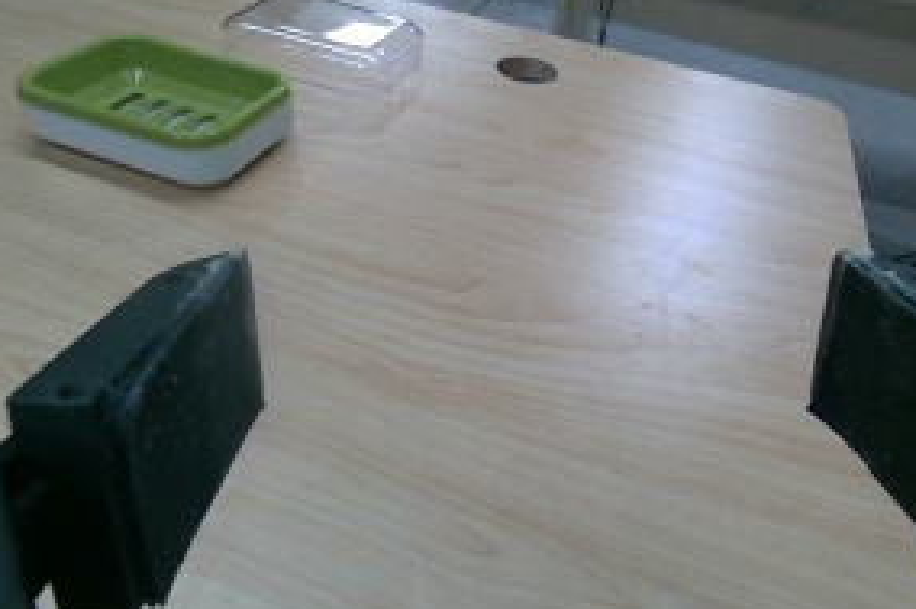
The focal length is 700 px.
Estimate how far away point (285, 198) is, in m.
0.38
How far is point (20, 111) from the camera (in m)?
0.42
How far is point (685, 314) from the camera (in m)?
0.34
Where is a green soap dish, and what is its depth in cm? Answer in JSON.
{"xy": [185, 88], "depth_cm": 42.3}
